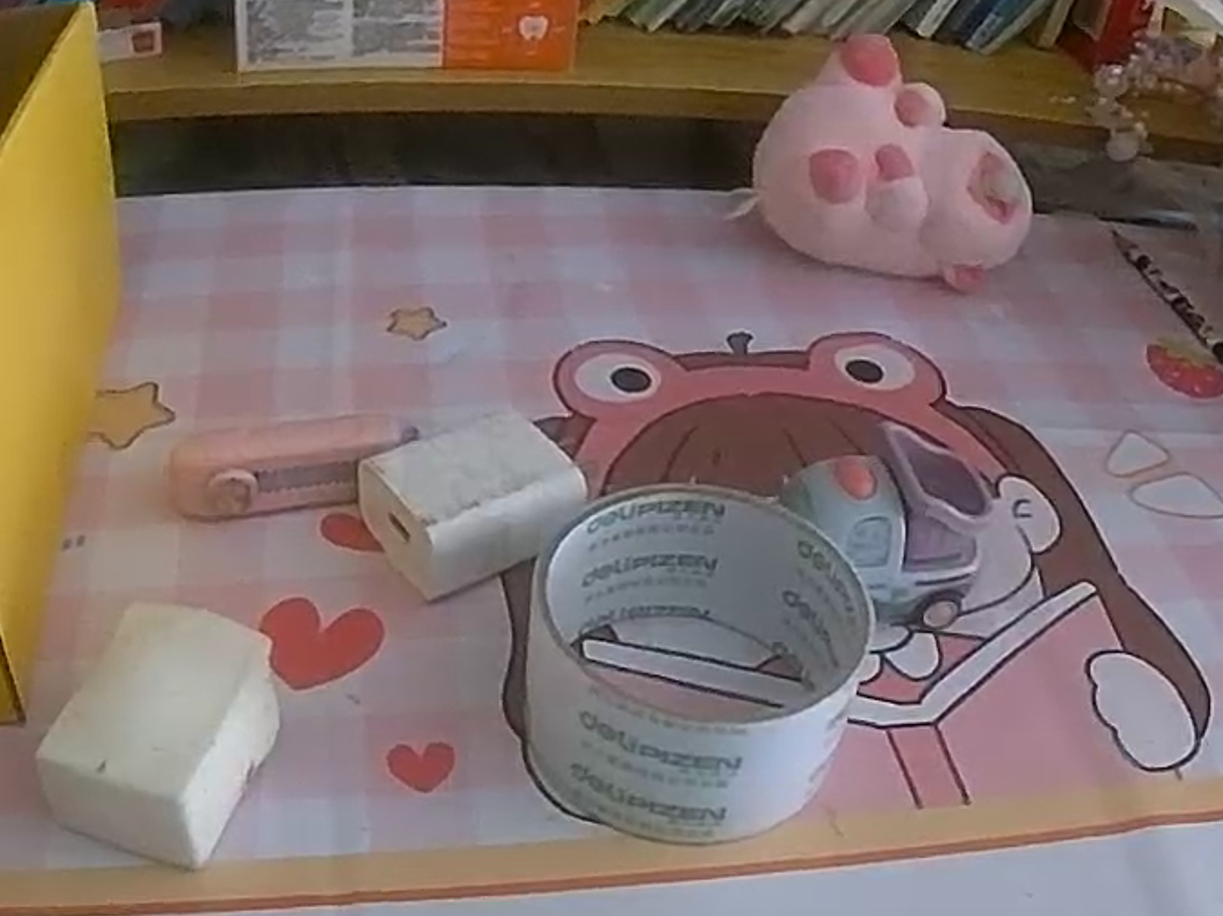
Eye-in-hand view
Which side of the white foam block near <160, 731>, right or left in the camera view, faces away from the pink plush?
Left

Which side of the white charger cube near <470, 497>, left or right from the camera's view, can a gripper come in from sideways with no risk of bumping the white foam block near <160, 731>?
Right

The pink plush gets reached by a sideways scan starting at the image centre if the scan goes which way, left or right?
Right

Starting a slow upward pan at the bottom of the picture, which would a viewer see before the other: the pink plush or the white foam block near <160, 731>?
The white foam block

